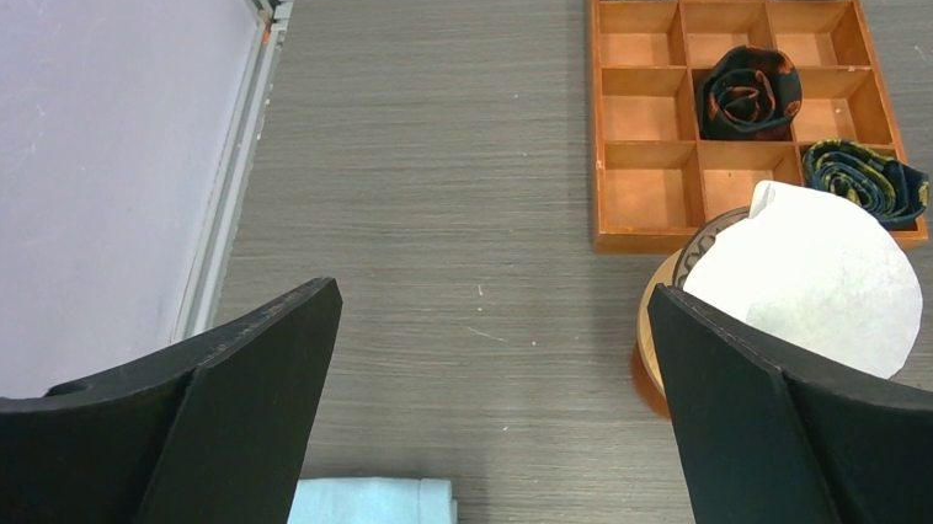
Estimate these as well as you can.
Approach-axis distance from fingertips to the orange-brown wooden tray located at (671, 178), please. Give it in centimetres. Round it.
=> 28 centimetres.
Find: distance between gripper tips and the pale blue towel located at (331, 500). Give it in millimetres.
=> 295 millimetres.
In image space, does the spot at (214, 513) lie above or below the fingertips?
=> Below.
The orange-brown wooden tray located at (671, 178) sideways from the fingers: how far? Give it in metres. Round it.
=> Right by 0.17 metres.
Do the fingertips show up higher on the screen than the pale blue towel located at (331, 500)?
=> Yes.
